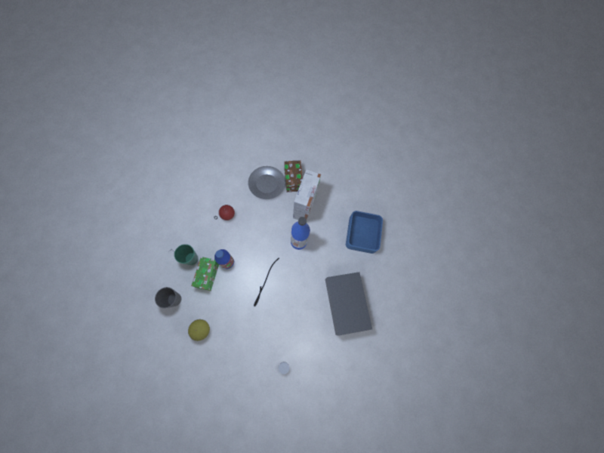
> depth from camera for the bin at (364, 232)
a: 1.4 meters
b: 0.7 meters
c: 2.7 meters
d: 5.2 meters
a
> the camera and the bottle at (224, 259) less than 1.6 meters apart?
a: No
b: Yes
b
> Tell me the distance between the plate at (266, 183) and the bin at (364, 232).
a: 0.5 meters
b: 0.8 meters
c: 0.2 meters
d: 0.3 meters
a
